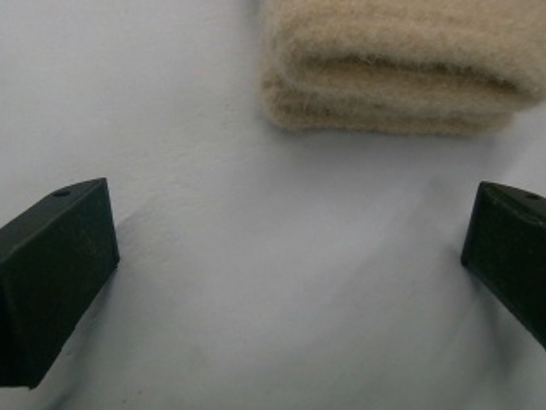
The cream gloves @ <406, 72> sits 9.1 centimetres from the camera.
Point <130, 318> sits 9.1 centimetres from the camera.
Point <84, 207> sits 7.4 centimetres from the camera.
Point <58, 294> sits 6.6 centimetres from the camera.
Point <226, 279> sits 9.6 centimetres from the camera.
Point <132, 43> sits 12.8 centimetres from the camera.
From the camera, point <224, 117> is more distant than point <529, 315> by 4.8 centimetres.
